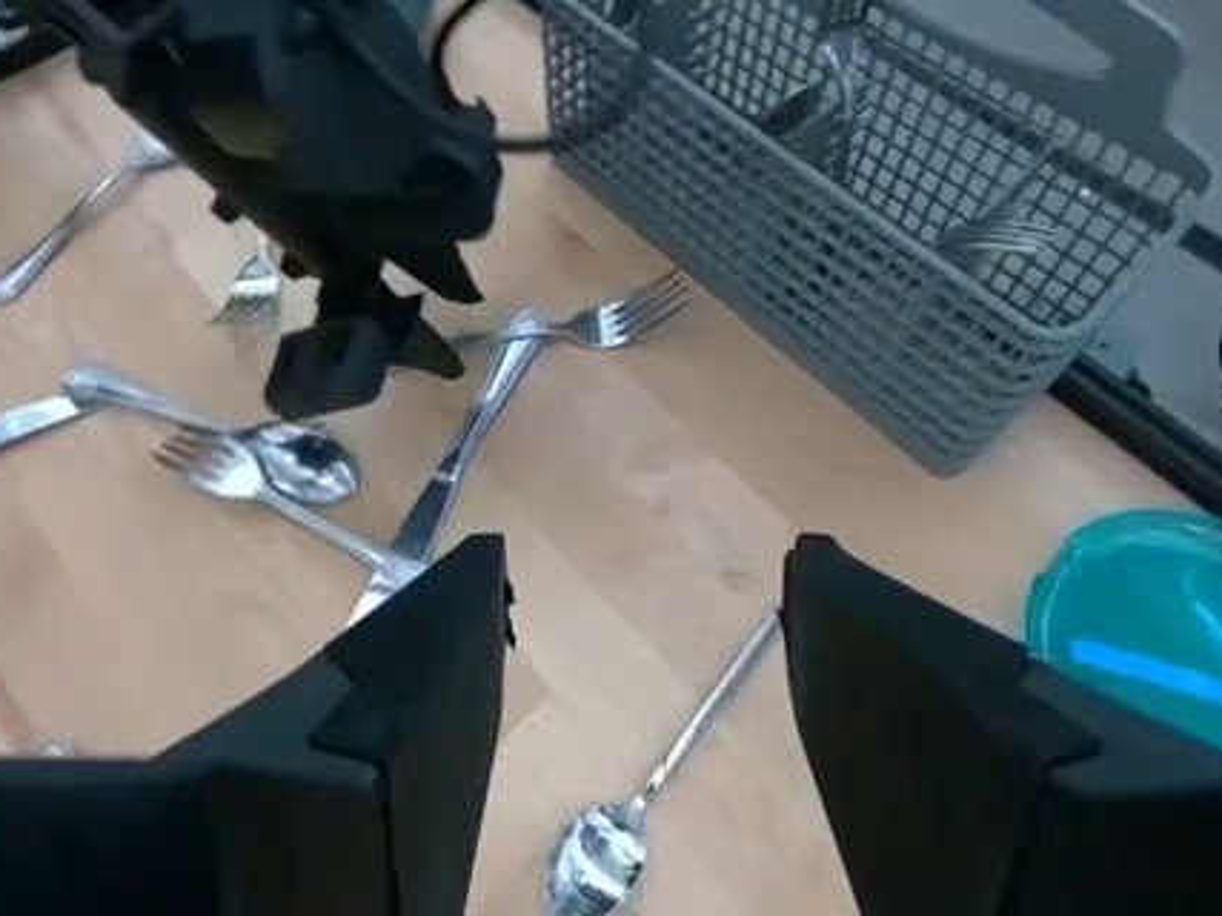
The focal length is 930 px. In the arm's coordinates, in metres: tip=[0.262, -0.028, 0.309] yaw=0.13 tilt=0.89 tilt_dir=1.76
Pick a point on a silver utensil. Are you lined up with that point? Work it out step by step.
Silver utensil: pixel (602, 848)
Where the gripper would land, going straight down: (644, 827)
Gap right in the image ≈ -0.016 m
Gap up in the image ≈ -0.009 m
Image right, in the arm's axes = (cos(yaw), sin(yaw)) = (cos(0.13), sin(0.13)) = (0.992, 0.130)
Image up, in the arm's axes = (-sin(yaw), cos(yaw)) = (-0.130, 0.992)
Move = gap right × image right + gap up × image up = -0.016 × (0.992, 0.130) + (-0.009) × (-0.130, 0.992) = (-0.015, -0.011) m
Goal = tip + move = (0.262, -0.028) + (-0.015, -0.011) = (0.247, -0.039) m
Distance to move = √((-0.015)² + (-0.011)²) = 0.019 m
Lined up (within 0.02 m)? 0.019 < 0.02, so yes
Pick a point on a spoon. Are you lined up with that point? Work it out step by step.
Spoon: pixel (310, 462)
Where the gripper would land, going straight down: (644, 827)
Gap right in the image ≈ -0.162 m
Gap up in the image ≈ 0.171 m
Image right, in the arm's axes = (cos(yaw), sin(yaw)) = (cos(0.13), sin(0.13)) = (0.992, 0.130)
Image up, in the arm's axes = (-sin(yaw), cos(yaw)) = (-0.130, 0.992)
Move = gap right × image right + gap up × image up = -0.162 × (0.992, 0.130) + 0.171 × (-0.130, 0.992) = (-0.183, 0.149) m
Goal = tip + move = (0.262, -0.028) + (-0.183, 0.149) = (0.079, 0.121) m
Distance to move = √((-0.183)² + 0.149²) = 0.236 m
Lined up (within 0.02 m)? 0.236 ≥ 0.02, so no
